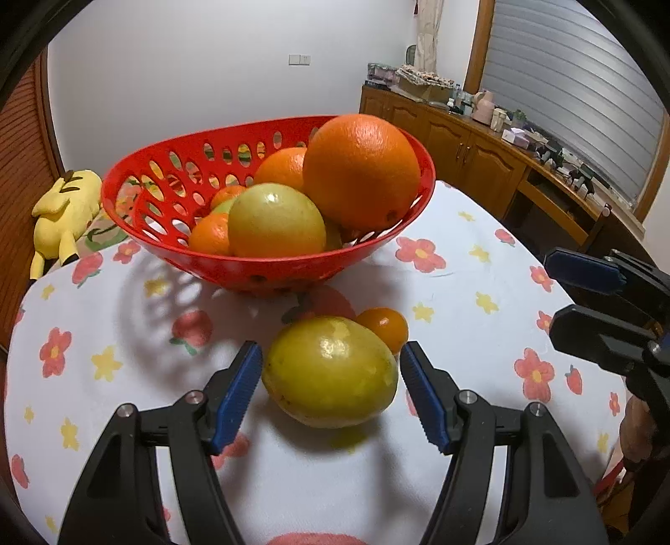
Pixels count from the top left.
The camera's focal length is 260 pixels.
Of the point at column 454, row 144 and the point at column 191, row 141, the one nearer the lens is the point at column 191, row 141.
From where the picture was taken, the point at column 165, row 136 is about 4.5ft away.
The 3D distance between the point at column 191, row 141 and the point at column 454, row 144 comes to 5.0ft.
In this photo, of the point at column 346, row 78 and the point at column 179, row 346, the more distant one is the point at column 346, row 78.
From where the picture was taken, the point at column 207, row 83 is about 4.1ft away.
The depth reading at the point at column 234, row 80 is 4.4ft.
